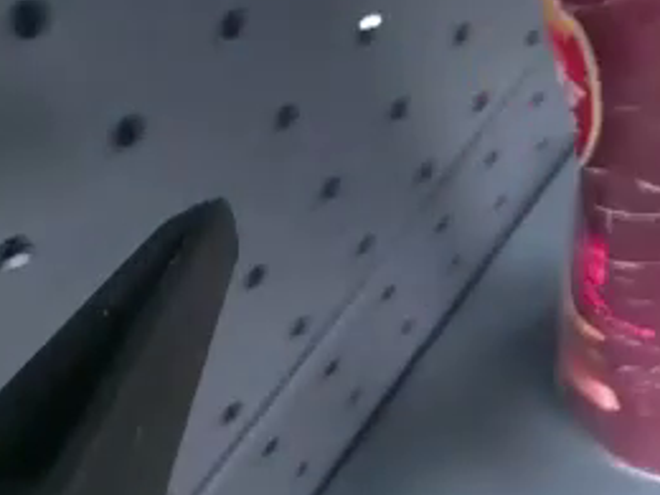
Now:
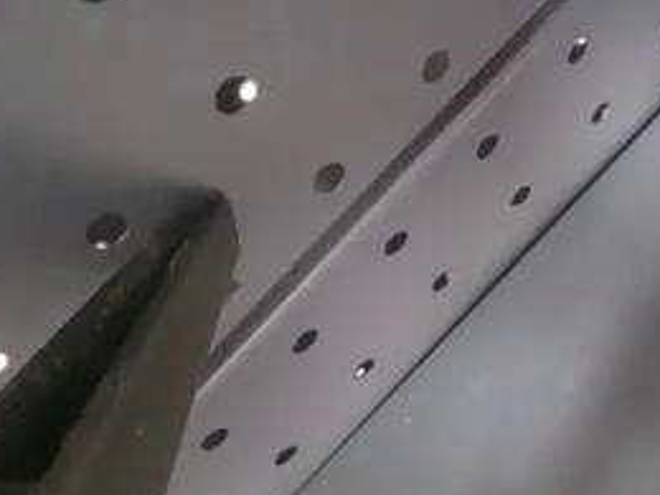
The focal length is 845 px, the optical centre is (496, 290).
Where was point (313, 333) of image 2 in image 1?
out of view
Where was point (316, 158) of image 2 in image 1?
[226, 400]
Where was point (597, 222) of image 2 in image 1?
[412, 405]
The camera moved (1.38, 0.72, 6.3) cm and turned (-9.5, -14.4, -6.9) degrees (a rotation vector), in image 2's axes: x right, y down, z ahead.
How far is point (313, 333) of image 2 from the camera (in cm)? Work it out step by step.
In image 1: out of view, so can't triangulate
Estimated depth ≈ 14.1 cm
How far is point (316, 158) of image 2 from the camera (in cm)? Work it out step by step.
In image 1: (226, 400)
Lens distortion: small
Corrected for the turn = (226, 400) rotated by (9.5, 14.4, 6.9) degrees = (445, 238)
Disparity in x = 445 − 316 = 129 px
Pixels from centre = 445 − 496 = -51 px
Depth = (focal length × move right − pixels from centre × move ahead) ÷ disparity = (845 × 1.38 − (-51) × 6.3) ÷ 129 = (1166.1 − (-321.3)) ÷ 129 = 1487.4 ÷ 129 = 11.5 cm
